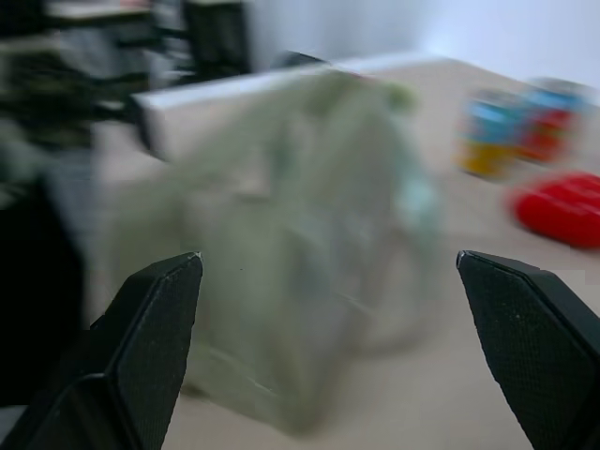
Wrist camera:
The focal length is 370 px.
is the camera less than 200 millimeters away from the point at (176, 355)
yes
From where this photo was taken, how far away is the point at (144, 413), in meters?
0.066 meters
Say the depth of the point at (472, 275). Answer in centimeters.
9.6 centimeters
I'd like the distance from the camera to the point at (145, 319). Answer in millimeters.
66 millimeters
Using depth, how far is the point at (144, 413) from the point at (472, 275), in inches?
3.2 inches
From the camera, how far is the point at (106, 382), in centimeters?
5.6 centimeters
